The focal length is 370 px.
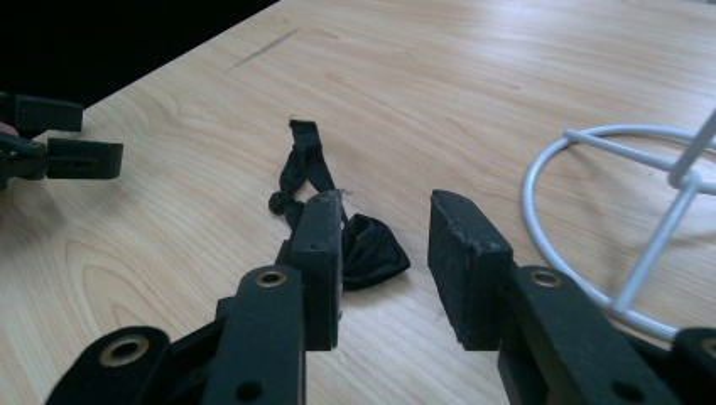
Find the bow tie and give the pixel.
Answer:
(367, 248)

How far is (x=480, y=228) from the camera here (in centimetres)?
8.2

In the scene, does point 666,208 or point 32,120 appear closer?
point 666,208

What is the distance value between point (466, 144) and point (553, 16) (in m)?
0.190

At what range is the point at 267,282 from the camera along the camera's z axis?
0.072 meters

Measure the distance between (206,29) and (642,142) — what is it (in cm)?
87.0

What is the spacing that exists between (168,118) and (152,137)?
23mm

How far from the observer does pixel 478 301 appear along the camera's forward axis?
0.254 ft

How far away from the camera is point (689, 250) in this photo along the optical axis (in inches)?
6.86

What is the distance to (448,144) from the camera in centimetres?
24.1

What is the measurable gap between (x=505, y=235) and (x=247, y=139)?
0.188 metres

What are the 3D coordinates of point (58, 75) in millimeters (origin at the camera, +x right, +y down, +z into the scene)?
(-529, -228, 645)

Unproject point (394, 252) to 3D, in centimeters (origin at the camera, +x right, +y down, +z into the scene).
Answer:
(1.9, 2.4, 18.1)

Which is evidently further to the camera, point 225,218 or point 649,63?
point 649,63

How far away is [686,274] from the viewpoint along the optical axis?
0.167 m

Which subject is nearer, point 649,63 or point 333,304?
point 333,304

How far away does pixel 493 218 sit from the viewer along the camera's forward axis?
7.88 inches

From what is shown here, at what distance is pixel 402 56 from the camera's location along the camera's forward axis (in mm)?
316
